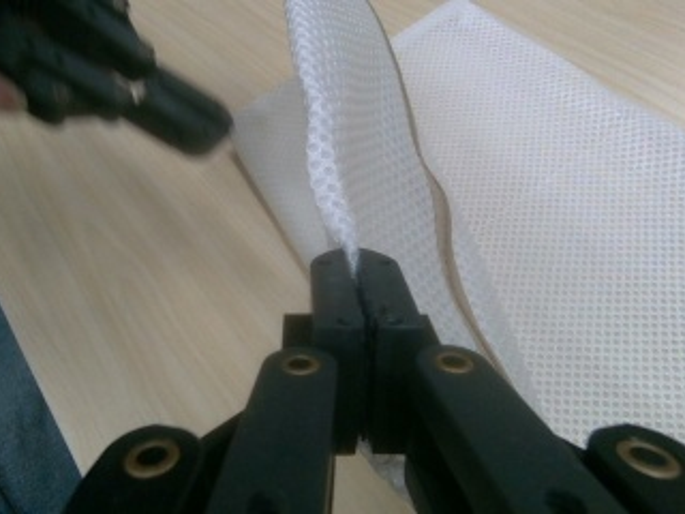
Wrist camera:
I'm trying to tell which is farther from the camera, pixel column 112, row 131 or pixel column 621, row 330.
Pixel column 112, row 131
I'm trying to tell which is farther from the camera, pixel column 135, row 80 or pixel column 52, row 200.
Pixel column 52, row 200
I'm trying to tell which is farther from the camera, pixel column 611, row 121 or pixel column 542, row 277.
Pixel column 611, row 121
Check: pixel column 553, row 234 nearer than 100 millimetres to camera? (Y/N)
N
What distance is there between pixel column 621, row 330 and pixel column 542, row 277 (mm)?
40 millimetres
